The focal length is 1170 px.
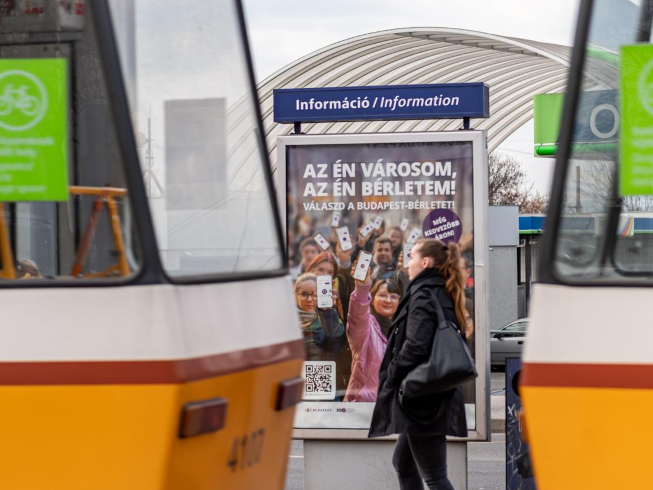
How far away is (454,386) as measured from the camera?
6.52m

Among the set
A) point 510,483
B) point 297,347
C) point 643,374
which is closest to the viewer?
point 643,374

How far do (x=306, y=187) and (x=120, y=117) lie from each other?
4.74 meters

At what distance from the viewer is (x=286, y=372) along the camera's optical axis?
4.09 meters

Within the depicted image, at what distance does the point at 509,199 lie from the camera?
5980 cm

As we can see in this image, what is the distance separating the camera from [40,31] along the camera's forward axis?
12.4ft

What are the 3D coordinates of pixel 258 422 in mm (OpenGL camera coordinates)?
(-224, -586, -3855)

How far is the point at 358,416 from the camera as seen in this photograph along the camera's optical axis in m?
8.12

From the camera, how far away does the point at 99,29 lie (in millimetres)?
3332

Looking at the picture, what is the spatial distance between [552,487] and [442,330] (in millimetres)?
3486

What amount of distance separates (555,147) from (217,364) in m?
1.18

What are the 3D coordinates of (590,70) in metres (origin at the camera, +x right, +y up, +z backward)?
(0.71, 0.47, -3.12)

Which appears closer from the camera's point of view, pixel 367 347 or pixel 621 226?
pixel 621 226

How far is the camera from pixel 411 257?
22.3 feet

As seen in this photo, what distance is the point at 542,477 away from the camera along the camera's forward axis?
3.02m

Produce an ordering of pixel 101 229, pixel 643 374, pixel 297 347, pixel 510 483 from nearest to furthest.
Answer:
pixel 643 374 < pixel 101 229 < pixel 297 347 < pixel 510 483

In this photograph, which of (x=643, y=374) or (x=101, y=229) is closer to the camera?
(x=643, y=374)

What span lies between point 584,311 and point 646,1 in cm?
91

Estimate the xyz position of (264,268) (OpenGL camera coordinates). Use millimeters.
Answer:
(-219, -82, -4140)

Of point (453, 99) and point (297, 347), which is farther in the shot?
point (453, 99)

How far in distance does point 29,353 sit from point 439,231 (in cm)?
483

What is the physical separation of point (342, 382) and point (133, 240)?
16.2ft

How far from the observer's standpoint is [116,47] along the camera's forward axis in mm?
3364
